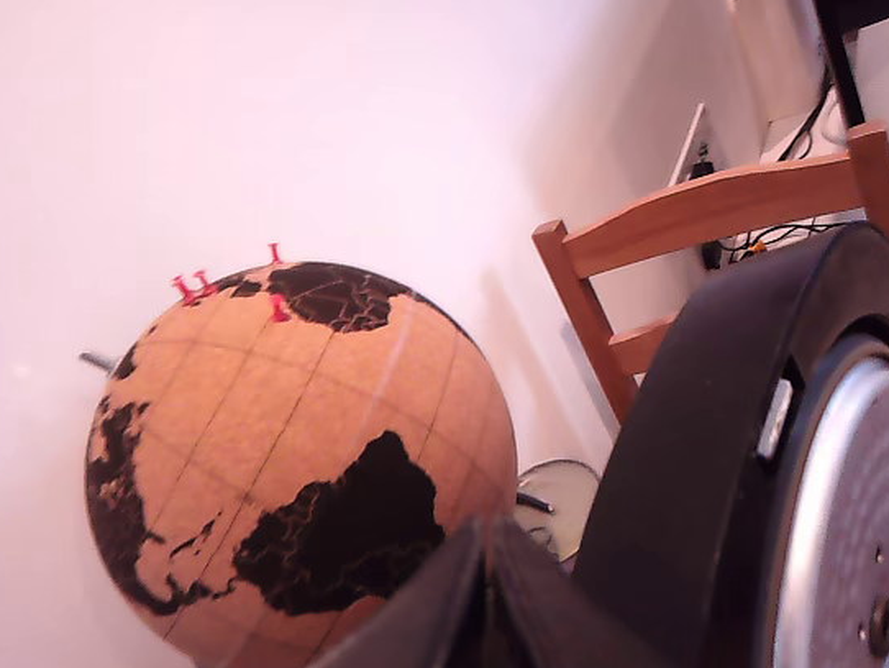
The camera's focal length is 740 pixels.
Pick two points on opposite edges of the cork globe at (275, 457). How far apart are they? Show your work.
Real size ≈ 21.6 cm
Edges: (115, 585), (450, 319)
Size in pixels = √((450 − 115)² + (585 − 319)²) = 428 px
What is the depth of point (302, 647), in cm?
35.0
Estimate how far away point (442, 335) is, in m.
0.407
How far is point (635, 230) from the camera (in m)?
0.781
